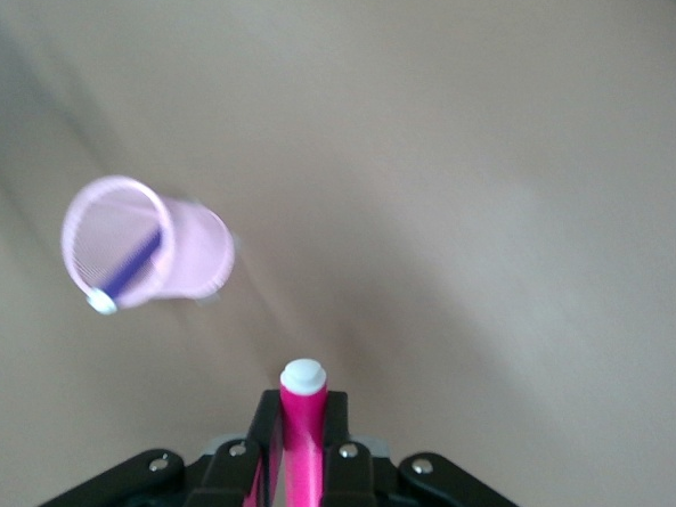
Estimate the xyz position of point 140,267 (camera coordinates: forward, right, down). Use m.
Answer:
(0.343, -0.154, 0.011)

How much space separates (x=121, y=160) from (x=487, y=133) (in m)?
0.337

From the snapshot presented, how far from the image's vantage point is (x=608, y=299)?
32.4 cm

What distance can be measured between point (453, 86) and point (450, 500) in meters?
0.330

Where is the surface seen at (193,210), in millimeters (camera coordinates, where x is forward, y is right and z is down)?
(342, -113, -34)

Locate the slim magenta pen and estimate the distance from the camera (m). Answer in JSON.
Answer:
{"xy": [304, 438], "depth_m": 0.142}

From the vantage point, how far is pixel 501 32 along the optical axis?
35.1cm

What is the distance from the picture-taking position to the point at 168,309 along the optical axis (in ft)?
1.328

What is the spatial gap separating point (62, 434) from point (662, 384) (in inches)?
20.52

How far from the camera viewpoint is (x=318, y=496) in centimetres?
14.9

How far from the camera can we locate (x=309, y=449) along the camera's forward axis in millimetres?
144

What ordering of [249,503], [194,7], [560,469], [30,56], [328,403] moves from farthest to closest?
1. [30,56]
2. [194,7]
3. [560,469]
4. [328,403]
5. [249,503]

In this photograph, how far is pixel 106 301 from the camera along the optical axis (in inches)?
12.29

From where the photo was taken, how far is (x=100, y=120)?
43.3 centimetres

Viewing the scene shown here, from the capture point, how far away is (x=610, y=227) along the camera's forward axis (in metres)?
0.327

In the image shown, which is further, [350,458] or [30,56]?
[30,56]

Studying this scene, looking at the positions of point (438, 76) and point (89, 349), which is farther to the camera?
point (89, 349)

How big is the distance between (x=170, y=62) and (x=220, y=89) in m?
0.062
